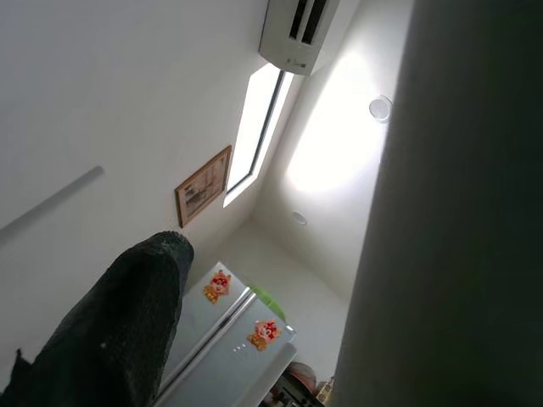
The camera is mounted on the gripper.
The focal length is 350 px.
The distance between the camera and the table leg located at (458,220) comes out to 54 mm.
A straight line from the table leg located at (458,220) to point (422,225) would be 5 mm long.
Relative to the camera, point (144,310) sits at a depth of 69 mm.
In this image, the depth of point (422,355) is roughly 55 mm.
